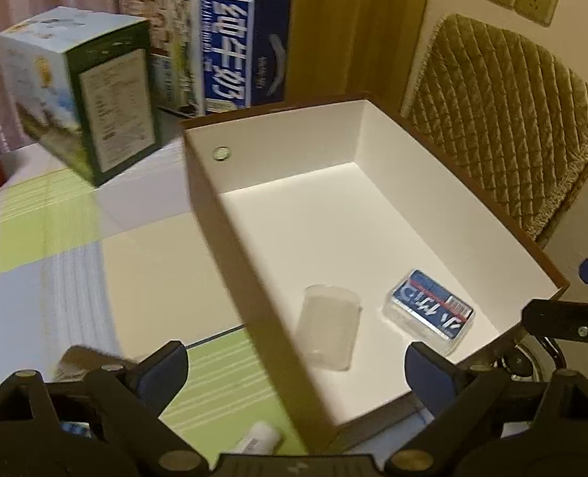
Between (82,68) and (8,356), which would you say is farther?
(82,68)

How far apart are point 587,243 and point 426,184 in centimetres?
46.3

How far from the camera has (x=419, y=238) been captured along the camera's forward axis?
459mm

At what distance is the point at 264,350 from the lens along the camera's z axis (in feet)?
1.019

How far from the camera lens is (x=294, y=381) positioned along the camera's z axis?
246mm

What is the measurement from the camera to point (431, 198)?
1.390ft

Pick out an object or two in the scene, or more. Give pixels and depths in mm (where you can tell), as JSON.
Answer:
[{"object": "quilted chair", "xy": [505, 121], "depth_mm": 638}, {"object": "green carton", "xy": [95, 94], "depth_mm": 402}, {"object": "clear plastic cup", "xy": [329, 326]}, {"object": "blue milk carton", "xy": [222, 52], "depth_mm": 483}, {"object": "white tube", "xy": [260, 437], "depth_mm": 269}, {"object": "blue card pack", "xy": [430, 310], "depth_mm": 352}]

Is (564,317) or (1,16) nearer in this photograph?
(564,317)

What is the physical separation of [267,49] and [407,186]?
25.3 centimetres

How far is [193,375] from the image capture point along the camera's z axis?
0.325 metres

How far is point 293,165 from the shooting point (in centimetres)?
50.0

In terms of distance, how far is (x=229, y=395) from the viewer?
1.038ft

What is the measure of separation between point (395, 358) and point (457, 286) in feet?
0.398

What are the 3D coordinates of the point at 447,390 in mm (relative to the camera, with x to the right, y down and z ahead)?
(42, 42, 98)

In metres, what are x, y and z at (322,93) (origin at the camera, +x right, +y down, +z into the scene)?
(0.058, -0.303, 0.790)

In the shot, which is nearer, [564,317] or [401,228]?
[564,317]

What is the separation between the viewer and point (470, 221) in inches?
14.88
